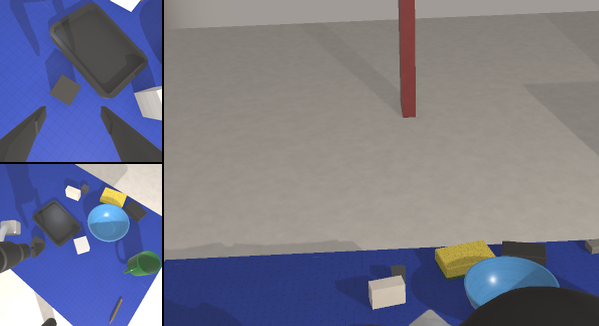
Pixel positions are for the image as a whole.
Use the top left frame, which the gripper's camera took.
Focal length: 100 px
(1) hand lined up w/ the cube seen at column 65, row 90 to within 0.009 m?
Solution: nope
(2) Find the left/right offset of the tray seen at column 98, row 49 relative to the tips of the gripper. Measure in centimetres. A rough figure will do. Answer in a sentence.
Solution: The TCP must translate sideways to align with the tray seen at column 98, row 49, by 6 cm right.
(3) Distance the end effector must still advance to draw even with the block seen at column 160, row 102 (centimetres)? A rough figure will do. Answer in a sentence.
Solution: The forward distance from the fingertips along the gripper's pointing direction to the block seen at column 160, row 102 is 4 cm.
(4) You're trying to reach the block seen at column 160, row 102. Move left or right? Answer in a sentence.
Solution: In the photo, the block seen at column 160, row 102 is found to the right of the gripper.
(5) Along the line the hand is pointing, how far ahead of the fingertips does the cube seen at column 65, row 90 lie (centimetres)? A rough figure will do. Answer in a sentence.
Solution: The approach-axis offset between the TCP and the cube seen at column 65, row 90 is 4 cm.
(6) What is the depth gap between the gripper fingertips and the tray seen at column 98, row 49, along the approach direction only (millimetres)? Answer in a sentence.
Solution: Along the tool axis, the tray seen at column 98, row 49 sits beyond the tool tip by 115 mm.
